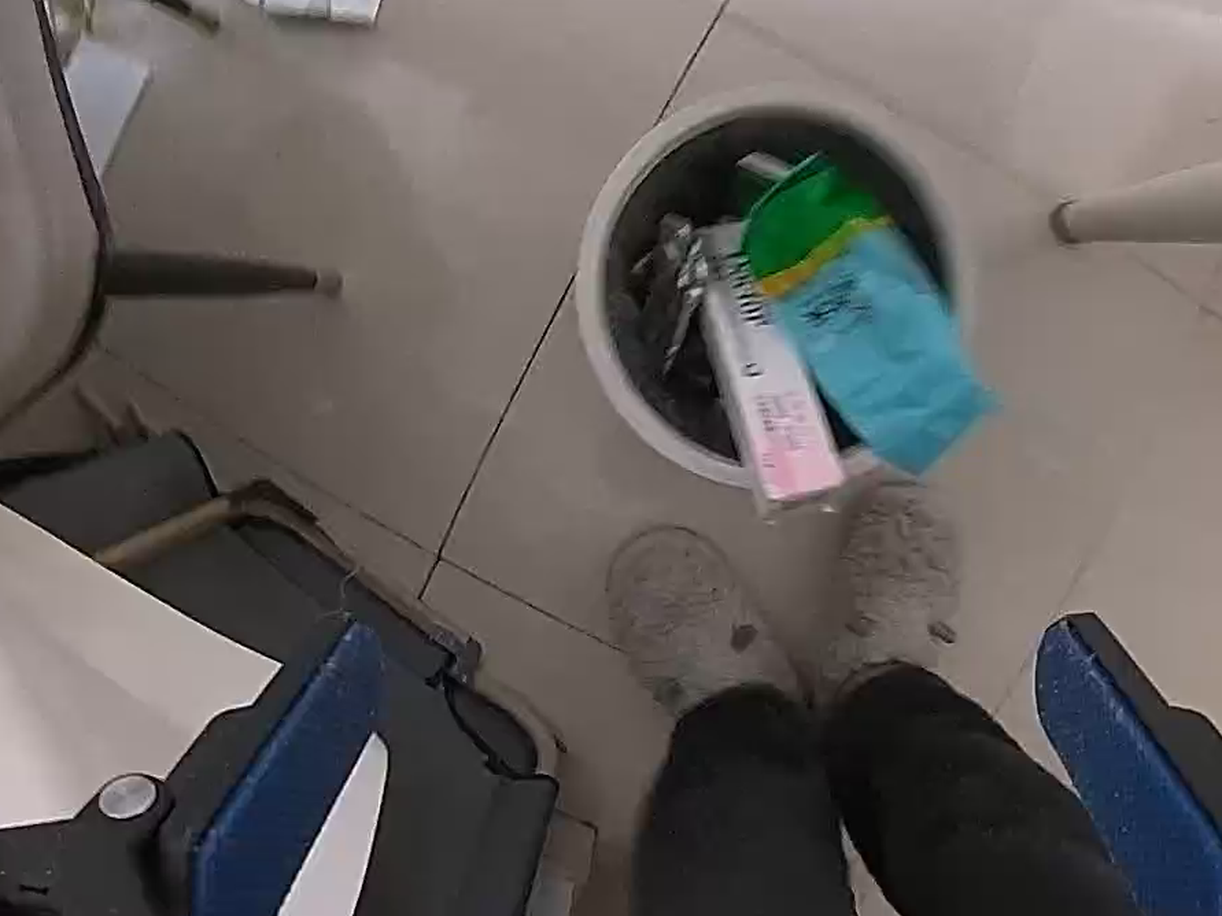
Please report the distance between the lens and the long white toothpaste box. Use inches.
about 17.4 inches

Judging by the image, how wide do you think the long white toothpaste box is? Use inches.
about 1.8 inches

